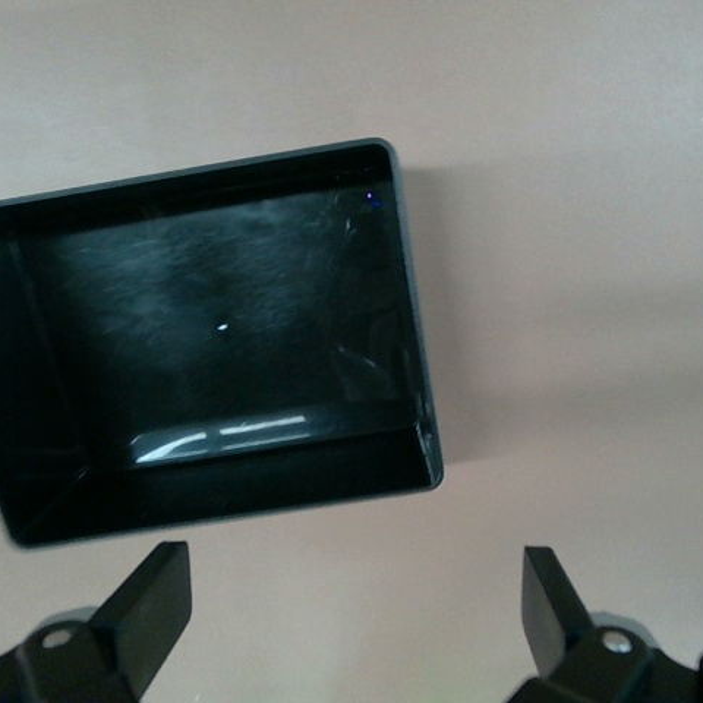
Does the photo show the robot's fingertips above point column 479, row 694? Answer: yes
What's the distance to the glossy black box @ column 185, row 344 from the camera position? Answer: 47 cm
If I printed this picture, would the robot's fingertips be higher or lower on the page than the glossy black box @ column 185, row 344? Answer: lower
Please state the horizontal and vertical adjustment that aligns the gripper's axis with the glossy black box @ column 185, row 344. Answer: left by 16 cm; up by 3 cm
